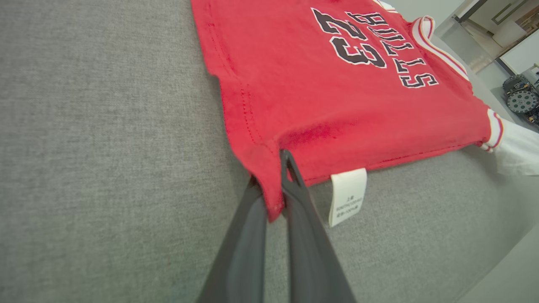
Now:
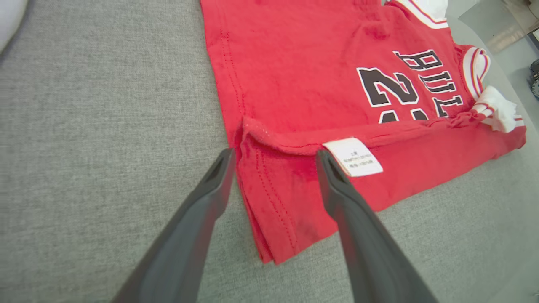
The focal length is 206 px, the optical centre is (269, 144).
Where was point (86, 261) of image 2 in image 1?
[60, 132]
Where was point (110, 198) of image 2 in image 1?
[94, 85]
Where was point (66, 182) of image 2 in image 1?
[55, 69]
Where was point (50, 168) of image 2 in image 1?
[42, 58]
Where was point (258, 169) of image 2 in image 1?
[237, 83]
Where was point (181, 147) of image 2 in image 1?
[165, 59]
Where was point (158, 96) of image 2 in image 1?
[148, 23]
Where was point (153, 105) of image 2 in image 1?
[142, 28]
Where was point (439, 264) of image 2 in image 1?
[427, 198]
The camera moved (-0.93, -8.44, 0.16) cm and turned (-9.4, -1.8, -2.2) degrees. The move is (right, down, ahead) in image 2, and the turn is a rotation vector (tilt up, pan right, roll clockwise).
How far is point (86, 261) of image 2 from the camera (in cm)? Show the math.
Match in image 1: (60, 132)
Lens distortion: too large to triangulate
Estimated depth ≈ 9.7 cm
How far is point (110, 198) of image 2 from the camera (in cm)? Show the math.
Match in image 1: (94, 85)
Lens distortion: too large to triangulate
Estimated depth ≈ 10.7 cm
